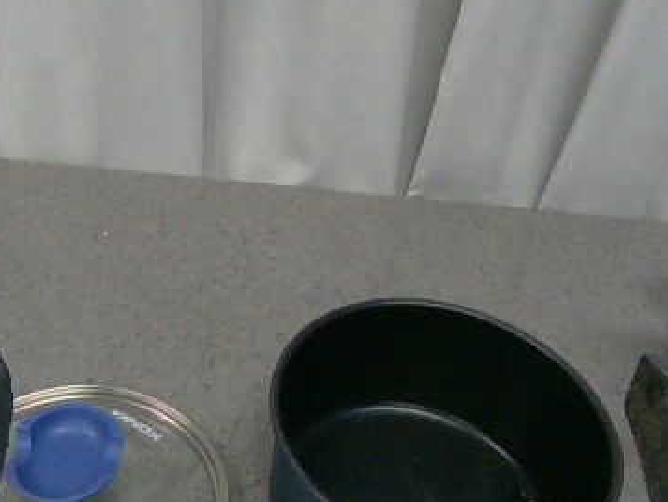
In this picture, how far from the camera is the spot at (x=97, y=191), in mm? Roughly 655 mm from the viewpoint.
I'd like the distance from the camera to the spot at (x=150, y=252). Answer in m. The camera is 0.589 m from the spot at (x=150, y=252).
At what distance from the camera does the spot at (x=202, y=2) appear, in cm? Looks like 61.1 cm.
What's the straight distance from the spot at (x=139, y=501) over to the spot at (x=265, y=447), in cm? approx 8.2 cm
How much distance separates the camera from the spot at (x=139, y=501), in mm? Approximately 396 mm.
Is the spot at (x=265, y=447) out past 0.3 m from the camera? Yes
